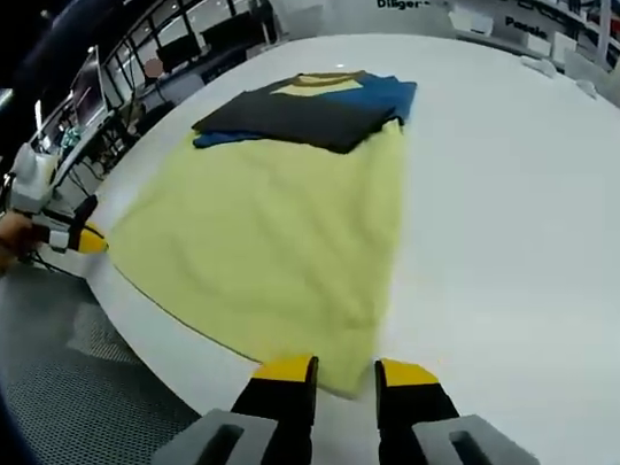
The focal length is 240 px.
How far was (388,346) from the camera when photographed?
0.375ft

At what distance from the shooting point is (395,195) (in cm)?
17.1

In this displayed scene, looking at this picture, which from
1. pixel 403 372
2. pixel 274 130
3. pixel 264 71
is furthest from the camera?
pixel 264 71

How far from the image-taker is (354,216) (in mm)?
169

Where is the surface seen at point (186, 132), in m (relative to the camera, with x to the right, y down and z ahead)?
(-0.239, -0.190, 0.392)

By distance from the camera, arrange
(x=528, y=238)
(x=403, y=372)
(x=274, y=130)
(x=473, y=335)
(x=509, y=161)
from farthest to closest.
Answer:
(x=274, y=130), (x=509, y=161), (x=528, y=238), (x=473, y=335), (x=403, y=372)

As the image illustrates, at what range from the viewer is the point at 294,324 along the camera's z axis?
134 millimetres

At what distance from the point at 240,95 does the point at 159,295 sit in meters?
0.40

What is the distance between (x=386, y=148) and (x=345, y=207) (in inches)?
3.08

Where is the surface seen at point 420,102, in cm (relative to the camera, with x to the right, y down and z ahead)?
(13.8, -17.3, 26.0)

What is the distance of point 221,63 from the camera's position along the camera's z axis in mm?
1745

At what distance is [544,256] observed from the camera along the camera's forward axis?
0.11m

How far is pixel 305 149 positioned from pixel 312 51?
0.61 meters

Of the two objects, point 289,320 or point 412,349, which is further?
point 289,320

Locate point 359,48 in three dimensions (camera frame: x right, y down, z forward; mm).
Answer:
(117, -517, 524)

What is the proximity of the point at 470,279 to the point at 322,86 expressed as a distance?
0.35 metres

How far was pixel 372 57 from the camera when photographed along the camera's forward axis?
436 millimetres

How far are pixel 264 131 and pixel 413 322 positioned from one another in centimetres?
25.5

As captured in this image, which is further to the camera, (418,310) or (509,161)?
(509,161)

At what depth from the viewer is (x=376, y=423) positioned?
3.58 inches

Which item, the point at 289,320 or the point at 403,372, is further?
the point at 289,320

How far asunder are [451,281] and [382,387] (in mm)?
82

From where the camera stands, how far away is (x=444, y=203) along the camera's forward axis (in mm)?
159
